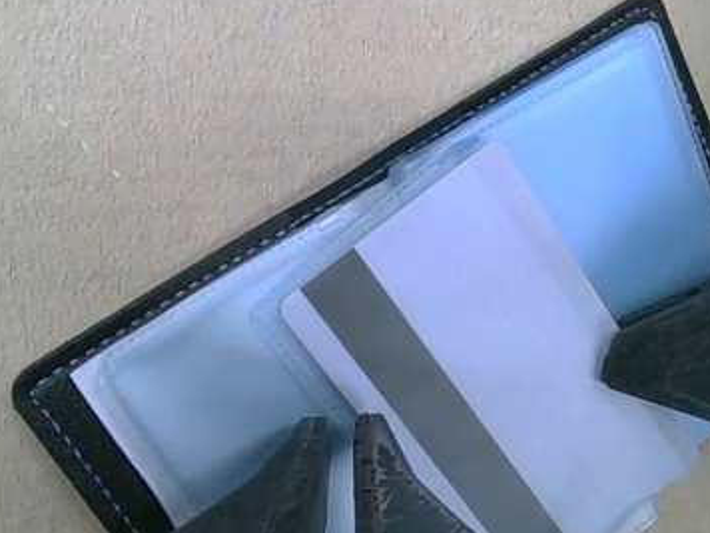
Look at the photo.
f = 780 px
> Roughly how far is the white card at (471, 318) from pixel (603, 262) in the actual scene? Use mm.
39 millimetres
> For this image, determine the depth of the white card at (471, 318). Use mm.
157 millimetres
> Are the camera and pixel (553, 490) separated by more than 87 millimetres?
yes
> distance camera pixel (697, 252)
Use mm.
184 millimetres
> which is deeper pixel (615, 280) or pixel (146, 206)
pixel (615, 280)
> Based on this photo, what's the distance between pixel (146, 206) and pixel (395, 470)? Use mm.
65 millimetres
